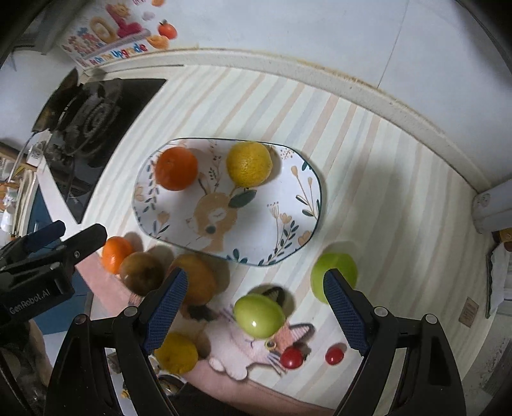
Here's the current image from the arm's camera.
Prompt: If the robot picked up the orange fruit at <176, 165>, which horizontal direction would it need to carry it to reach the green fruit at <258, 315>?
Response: Right.

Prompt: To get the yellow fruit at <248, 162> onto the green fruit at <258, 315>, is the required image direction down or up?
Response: Down.

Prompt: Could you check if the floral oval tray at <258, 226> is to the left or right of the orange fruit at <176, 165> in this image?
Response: Right.

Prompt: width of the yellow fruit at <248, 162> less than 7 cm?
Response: Yes.

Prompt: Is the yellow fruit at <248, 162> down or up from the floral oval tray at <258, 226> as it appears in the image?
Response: Up.

